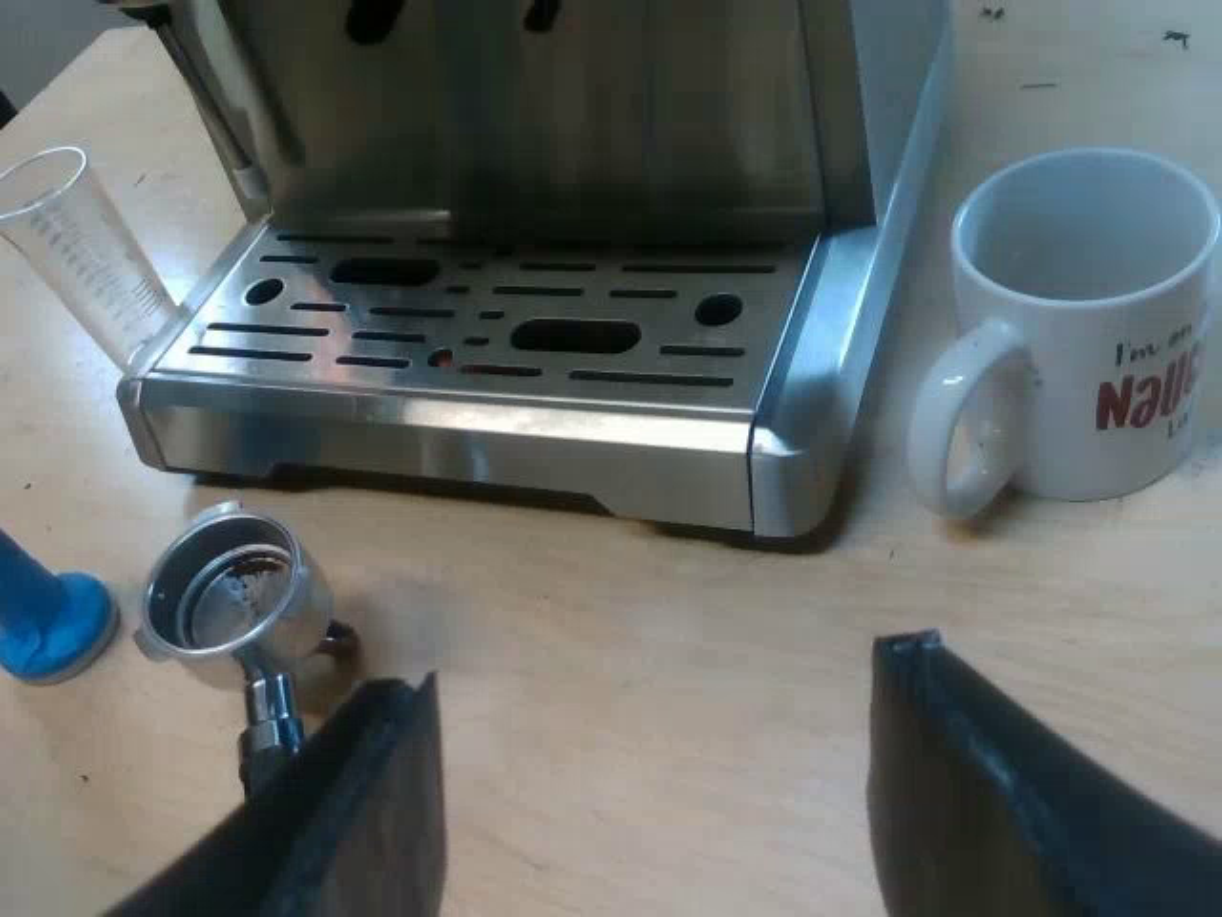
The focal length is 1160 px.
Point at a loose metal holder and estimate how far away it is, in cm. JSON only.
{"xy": [226, 589], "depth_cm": 43.3}
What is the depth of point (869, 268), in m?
0.457
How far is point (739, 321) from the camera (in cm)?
44.4
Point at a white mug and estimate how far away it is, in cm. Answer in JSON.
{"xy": [1089, 325], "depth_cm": 35.8}
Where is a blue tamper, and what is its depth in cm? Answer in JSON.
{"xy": [48, 623], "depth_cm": 47.9}
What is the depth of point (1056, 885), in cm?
7.7
